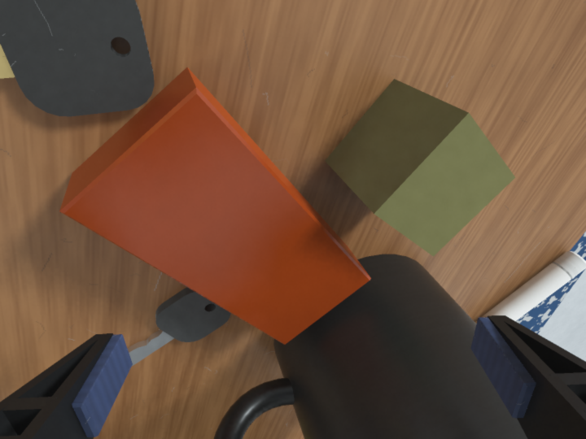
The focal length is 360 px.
In this image, the depth of the cube at (420, 165) is roughly 3.4 in.
For the marker at (540, 286) versus the mug at (383, 367), closer to the camera is the mug.
The key at (181, 322) appears at a camera distance of 5.1 in.
Taking depth into account, the key at (181, 322) and the mug at (383, 367) are 2.8 in apart.
The distance between the camera and the block at (213, 213) comes out to 3.5 in.
The camera depth at the point at (238, 148) is 3.2 in.
